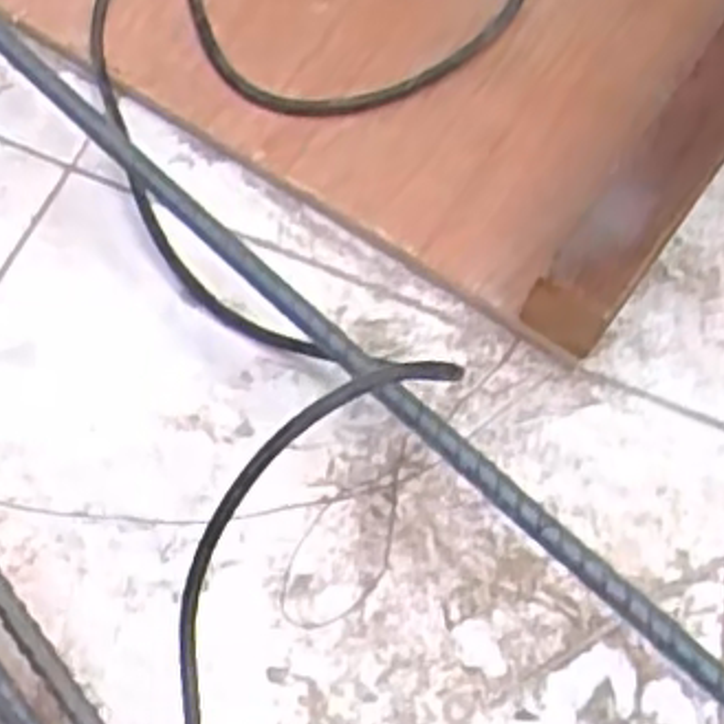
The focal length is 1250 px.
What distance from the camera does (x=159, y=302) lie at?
59.6 centimetres

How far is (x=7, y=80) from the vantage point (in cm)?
64.9

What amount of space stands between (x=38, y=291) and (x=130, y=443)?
0.10 m

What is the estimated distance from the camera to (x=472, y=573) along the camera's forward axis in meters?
0.54

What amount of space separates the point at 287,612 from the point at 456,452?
10.7cm

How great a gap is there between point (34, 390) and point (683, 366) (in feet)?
0.97

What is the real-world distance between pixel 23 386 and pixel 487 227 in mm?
232

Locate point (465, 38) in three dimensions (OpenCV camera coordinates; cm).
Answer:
(5.2, -16.7, 65.7)

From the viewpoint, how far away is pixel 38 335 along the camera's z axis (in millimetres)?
586

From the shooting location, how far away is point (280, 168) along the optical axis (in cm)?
61.4

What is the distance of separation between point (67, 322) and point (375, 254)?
15.2cm

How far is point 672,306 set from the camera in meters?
0.60

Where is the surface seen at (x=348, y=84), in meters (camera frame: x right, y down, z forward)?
(-0.007, -0.139, 0.633)

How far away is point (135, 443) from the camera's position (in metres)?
0.56

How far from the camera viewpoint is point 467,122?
62.0cm

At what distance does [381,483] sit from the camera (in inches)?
21.85

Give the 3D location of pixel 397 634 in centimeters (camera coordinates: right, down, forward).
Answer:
(1.4, 11.3, 52.5)

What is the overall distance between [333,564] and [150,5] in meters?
0.32
